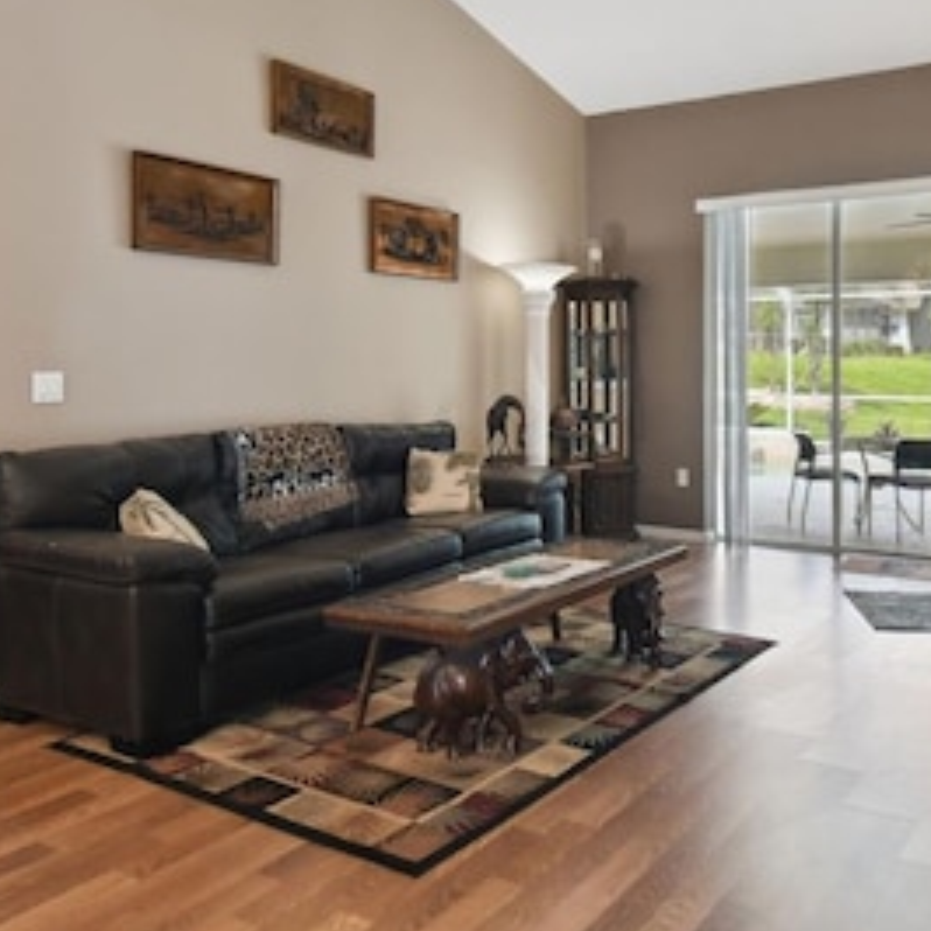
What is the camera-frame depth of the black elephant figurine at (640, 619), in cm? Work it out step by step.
Opposite edges: (651, 574), (651, 664)
Physical size across the line of sight ≈ 37.9 cm
Apparent size = 664 - 574 = 90 px
Focal length ≈ 950 px
Depth = focal length * physical size / apparent size = 950 * 37.9 / 90 = 400.1 cm
